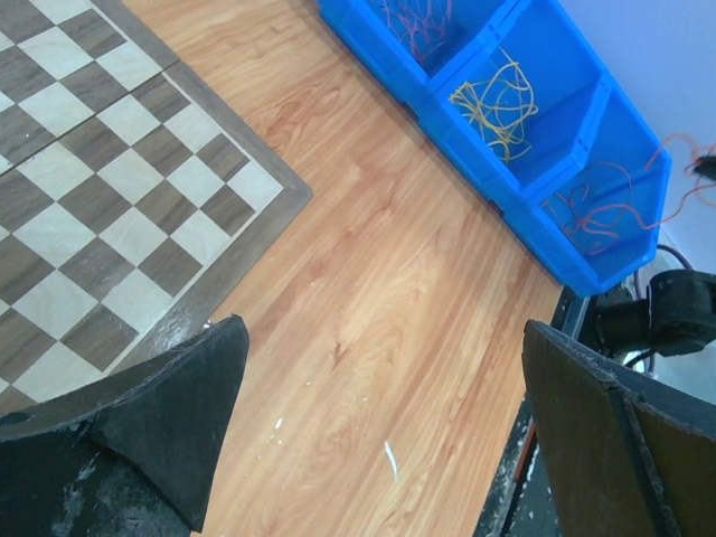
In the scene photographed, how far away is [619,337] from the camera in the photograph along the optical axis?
0.580 m

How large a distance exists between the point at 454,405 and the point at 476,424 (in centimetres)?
3.3

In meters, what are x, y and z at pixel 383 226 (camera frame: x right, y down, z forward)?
(0.025, -0.041, 0.474)

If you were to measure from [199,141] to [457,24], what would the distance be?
1.412 ft

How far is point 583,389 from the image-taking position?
0.102 metres

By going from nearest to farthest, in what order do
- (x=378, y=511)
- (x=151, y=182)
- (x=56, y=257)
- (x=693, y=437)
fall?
(x=693, y=437)
(x=56, y=257)
(x=151, y=182)
(x=378, y=511)

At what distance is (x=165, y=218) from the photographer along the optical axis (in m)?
0.338

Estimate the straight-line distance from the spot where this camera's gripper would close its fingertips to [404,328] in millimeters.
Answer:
307

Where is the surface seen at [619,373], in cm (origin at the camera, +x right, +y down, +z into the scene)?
(5.5, 2.2, 9.8)

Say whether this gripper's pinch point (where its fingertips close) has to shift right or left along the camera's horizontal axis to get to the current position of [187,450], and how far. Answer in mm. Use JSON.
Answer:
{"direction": "left", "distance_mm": 45}

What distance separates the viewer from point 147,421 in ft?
0.292

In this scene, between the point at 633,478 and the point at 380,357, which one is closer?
the point at 633,478

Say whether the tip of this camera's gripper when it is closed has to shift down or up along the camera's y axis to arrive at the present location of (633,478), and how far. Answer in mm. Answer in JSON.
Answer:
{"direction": "down", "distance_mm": 18}

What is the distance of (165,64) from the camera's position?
371 mm

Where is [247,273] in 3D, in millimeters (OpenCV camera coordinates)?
(-86, 4, 385)

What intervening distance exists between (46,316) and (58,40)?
0.614 feet

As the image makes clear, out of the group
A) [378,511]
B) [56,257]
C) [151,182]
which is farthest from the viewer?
[378,511]

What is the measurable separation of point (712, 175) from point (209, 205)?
45.7 cm

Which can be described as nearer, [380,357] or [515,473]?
[380,357]

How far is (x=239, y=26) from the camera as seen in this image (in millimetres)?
451

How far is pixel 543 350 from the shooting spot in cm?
12.8

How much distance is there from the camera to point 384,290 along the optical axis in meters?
0.453

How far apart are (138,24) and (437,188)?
1.034 ft

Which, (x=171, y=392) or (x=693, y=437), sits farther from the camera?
(x=171, y=392)

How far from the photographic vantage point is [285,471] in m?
0.356

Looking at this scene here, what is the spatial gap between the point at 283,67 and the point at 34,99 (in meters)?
0.217

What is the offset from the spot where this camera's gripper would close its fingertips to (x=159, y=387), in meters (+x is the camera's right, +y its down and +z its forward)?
(-0.045, 0.004, -0.056)
